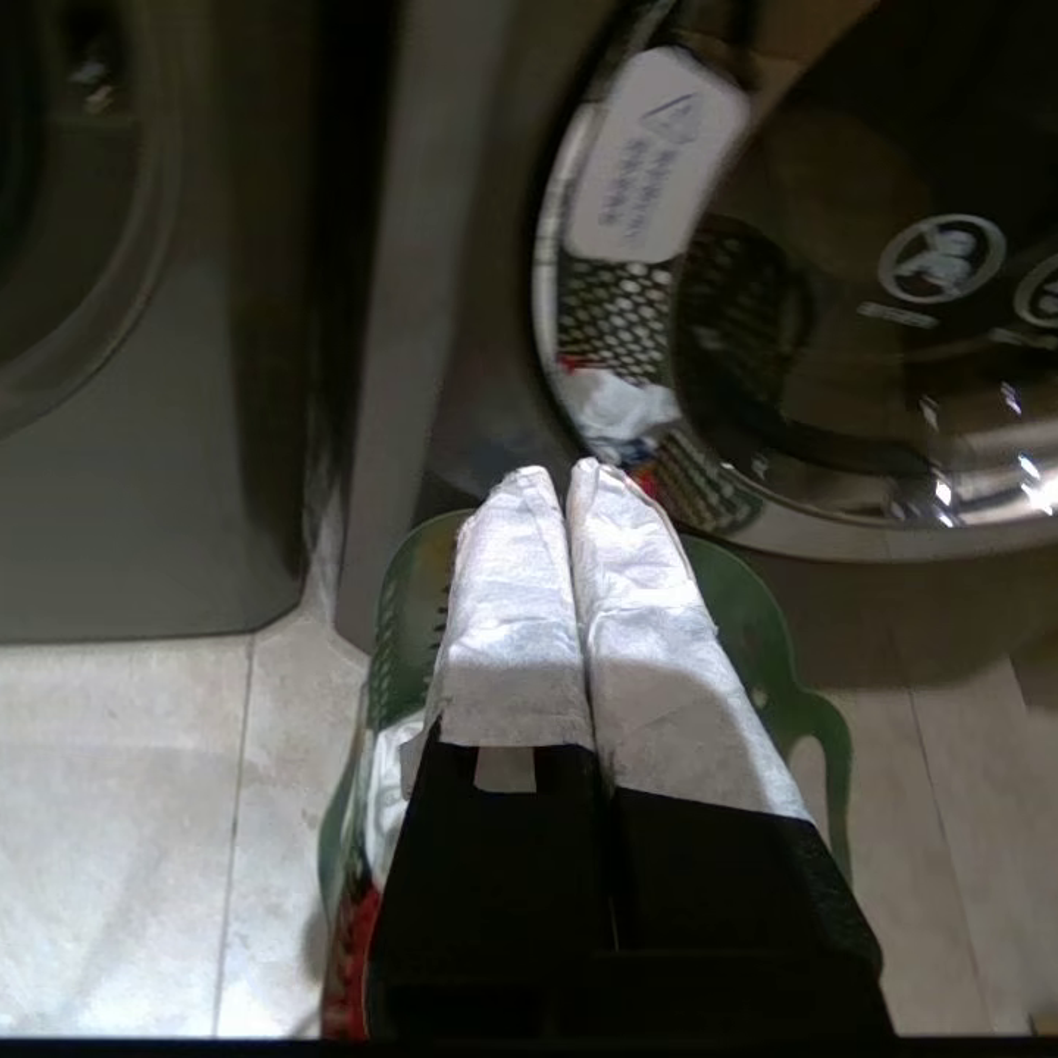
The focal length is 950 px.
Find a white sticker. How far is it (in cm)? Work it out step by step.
Pixel: (651, 153)
Edge pixels: (603, 259), (701, 64)
Apparent span = √((701 − 603)² + (259 − 64)²) = 218 px
Physical span ≈ 9.6 cm
Distance from the camera = focal length × physical span / apparent span = 950 × 9.6 / 218 = 41.8 cm
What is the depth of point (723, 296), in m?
0.466
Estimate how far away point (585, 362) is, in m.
0.504
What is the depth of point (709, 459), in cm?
57.6
